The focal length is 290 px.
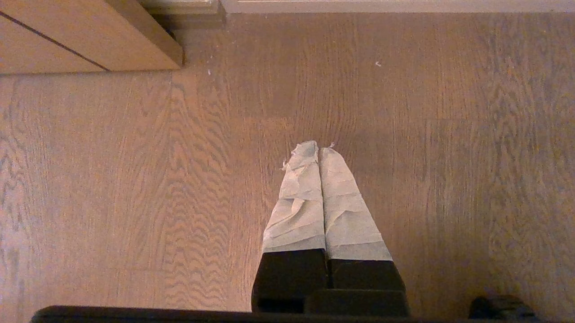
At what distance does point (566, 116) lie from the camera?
60.5cm

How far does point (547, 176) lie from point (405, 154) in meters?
0.299

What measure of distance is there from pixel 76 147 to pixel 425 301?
82.8cm

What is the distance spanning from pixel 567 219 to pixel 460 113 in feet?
1.011

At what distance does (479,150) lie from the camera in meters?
0.610

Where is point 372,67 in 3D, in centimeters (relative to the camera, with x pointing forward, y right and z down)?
(62.5, 18.2, -21.5)

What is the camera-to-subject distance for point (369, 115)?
62.2cm

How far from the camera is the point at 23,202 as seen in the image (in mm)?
650

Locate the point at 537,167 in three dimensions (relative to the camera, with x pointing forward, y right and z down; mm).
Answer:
(603, 524, 2)

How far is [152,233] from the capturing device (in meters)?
0.634

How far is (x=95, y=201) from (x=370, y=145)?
617 mm

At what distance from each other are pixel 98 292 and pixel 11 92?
1.632 feet

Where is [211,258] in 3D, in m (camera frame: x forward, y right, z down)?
(0.626, -0.166, 0.198)

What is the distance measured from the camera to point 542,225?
0.598 metres

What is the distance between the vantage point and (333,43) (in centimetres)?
63.0

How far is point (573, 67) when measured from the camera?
608 mm

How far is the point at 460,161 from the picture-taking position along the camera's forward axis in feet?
2.002

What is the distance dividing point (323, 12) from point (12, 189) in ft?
2.634
